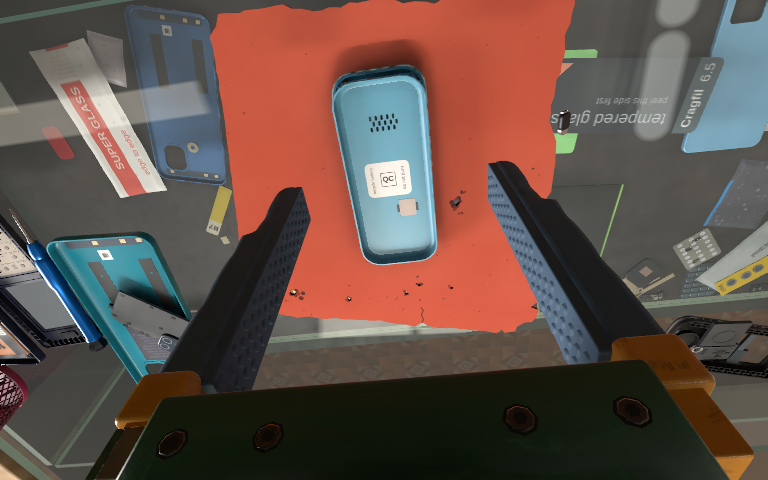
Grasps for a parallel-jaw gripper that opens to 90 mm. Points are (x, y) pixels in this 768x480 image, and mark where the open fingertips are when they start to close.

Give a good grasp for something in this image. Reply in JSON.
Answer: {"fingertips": [[330, 180], [451, 165]]}

